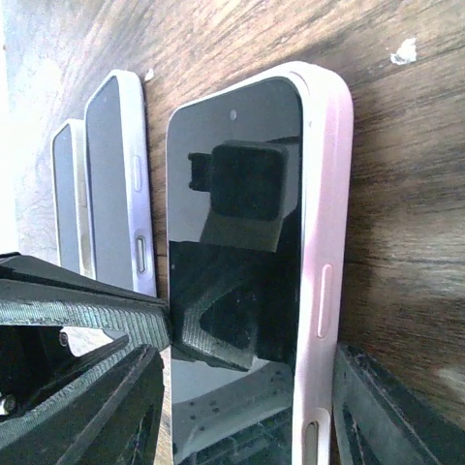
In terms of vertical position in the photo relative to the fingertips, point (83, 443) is further down.
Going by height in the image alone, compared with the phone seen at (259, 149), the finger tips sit lower.
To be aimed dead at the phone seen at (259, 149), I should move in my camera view up.
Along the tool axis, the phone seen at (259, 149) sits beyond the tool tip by 2.5 centimeters.
